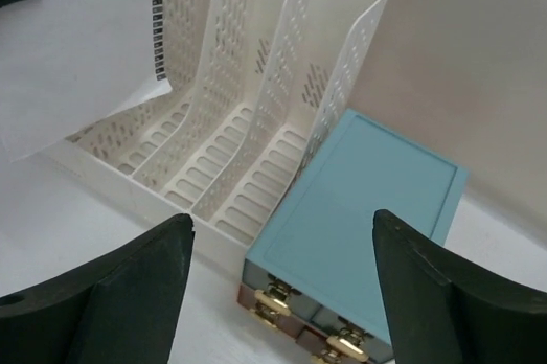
Query: How much further along its pointing direction must the tool tip go to reach the level of the white printed paper booklet near column 66, row 39? Roughly is fine.
Result: Approximately 230 mm.
Query: does the gripper need to shift right to line up with the white printed paper booklet near column 66, row 39
Reply YES or NO.
Result: NO
